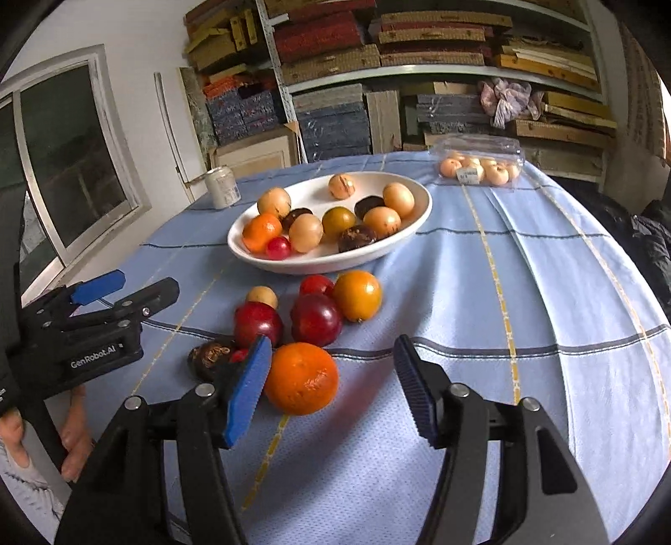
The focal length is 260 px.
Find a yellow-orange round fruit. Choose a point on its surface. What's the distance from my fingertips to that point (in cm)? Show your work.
Where the fingertips would meet: pixel (333, 346), depth ≈ 12.9 cm
Yellow-orange round fruit: pixel (357, 295), depth ≈ 18.5 cm
Ahead = object depth - fingertip depth = 18.5 - 12.9 = 5.6 cm
Right of the fingertips ≈ 1.8 cm
Down from the fingertips ≈ -2.3 cm
Total distance = √(ahead² + right² + down²) = √(5.6² + 1.8² + (-2.3)²) = 6.3 cm
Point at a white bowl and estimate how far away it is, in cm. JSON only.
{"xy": [331, 262], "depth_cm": 21.4}
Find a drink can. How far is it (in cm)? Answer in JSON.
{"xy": [222, 187], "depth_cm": 48.8}
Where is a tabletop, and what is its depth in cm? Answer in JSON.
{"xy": [545, 294], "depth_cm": 16.9}
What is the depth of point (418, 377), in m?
0.09
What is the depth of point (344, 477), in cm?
10.9
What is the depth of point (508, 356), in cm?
14.3
